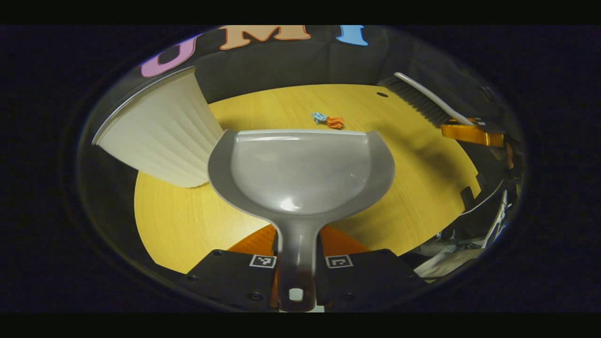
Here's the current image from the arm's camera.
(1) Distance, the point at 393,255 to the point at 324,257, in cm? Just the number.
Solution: 4.4
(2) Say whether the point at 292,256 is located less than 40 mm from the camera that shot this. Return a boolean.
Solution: false
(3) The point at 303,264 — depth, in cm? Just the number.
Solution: 8.9
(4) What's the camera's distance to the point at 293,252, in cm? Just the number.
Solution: 9.7
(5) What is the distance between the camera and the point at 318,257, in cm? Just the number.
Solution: 7.8
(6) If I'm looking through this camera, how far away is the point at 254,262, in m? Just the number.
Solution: 0.067
